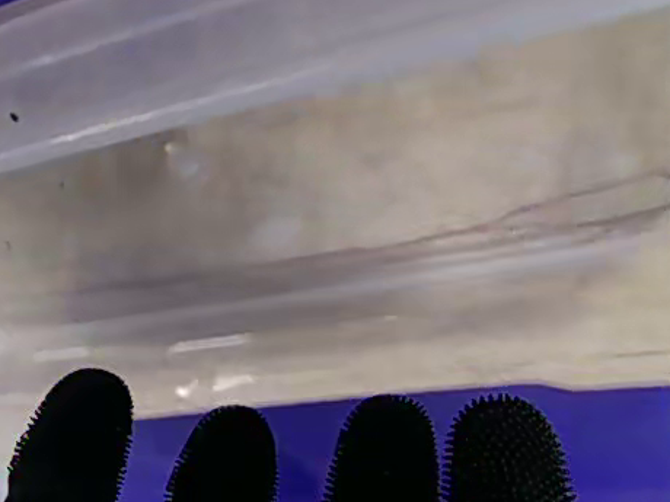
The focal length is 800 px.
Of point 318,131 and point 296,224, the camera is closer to point 318,131.
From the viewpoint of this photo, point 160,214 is 18 centimetres away.
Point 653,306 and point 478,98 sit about 9 centimetres from each other.
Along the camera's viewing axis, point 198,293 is 21 centimetres out.
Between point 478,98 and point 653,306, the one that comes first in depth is point 478,98.
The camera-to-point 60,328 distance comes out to 22 centimetres.
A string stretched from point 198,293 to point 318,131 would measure 7 centimetres.
